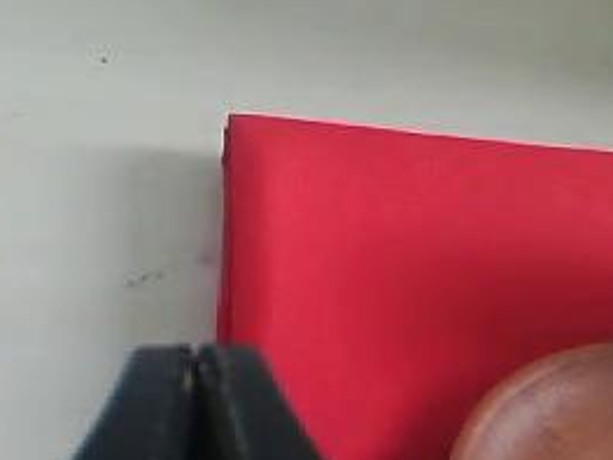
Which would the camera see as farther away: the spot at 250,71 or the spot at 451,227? spot at 250,71
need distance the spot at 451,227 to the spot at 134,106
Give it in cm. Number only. 14.1
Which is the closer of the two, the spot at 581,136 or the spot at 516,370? spot at 516,370
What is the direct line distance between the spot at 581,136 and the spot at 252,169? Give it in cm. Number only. 14.7
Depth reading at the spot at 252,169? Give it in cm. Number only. 40.2
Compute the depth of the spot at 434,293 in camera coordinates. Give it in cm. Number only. 37.5
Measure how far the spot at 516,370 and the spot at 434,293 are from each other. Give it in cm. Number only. 3.5
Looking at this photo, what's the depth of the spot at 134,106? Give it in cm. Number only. 45.8
